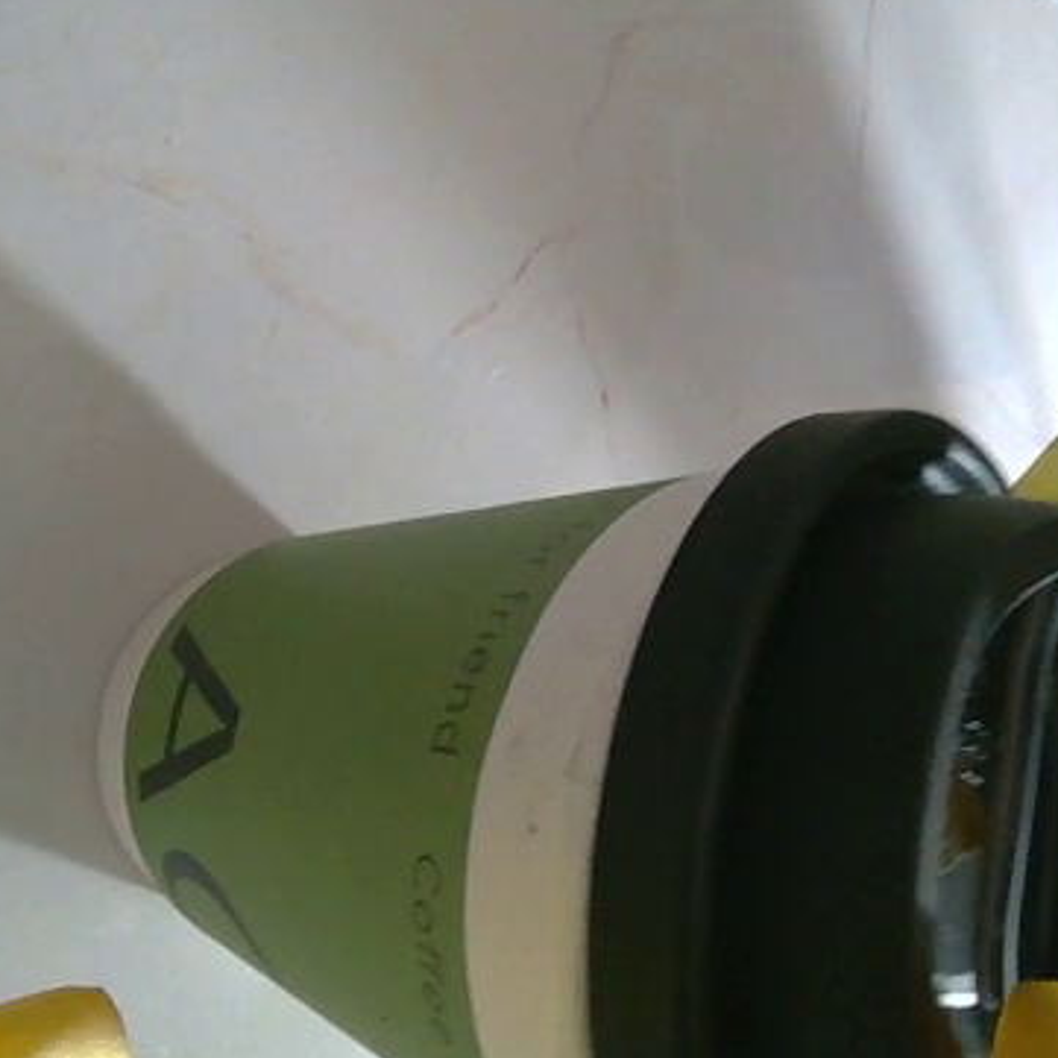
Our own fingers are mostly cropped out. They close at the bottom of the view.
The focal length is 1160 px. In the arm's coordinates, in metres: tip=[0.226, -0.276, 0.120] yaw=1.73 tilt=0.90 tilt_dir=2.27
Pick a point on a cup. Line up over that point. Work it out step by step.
Cup: pixel (397, 825)
Where the gripper would land: (560, 1045)
Offset right in the image ≈ 0.000 m
Offset up in the image ≈ 0.015 m
Image right, in the arm's axes = (cos(yaw), sin(yaw)) = (cos(1.73), sin(1.73)) = (-0.159, 0.987)
Image up, in the arm's axes = (-sin(yaw), cos(yaw)) = (-0.987, -0.159)
Move = offset right × image right + offset up × image up = 0.000 × (-0.159, 0.987) + 0.015 × (-0.987, -0.159) = (-0.015, -0.002) m
New position = tip + move = (0.226, -0.276) + (-0.015, -0.002) = (0.211, -0.278) m
Length of the move = √((-0.015)² + (-0.002)²) = 0.015 m
Lined up before the move (within 0.02 m)? 0.015 < 0.02, so yes
